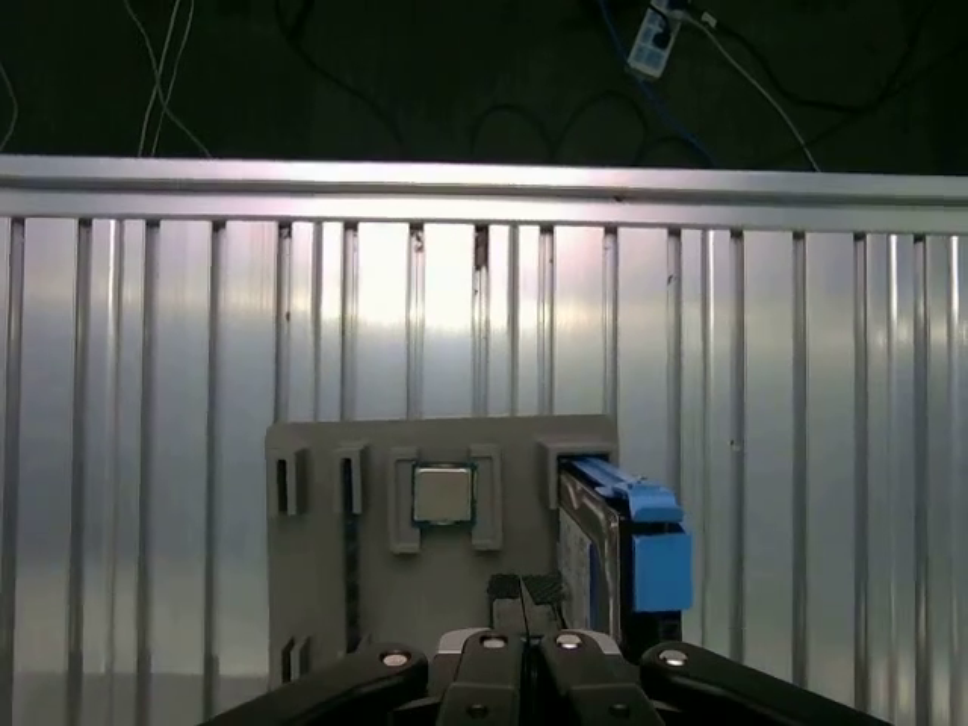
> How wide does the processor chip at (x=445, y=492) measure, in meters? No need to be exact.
Roughly 0.03 m
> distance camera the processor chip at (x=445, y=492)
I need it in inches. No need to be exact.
Roughly 13 in
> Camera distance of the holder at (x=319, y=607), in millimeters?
Roughly 350 mm
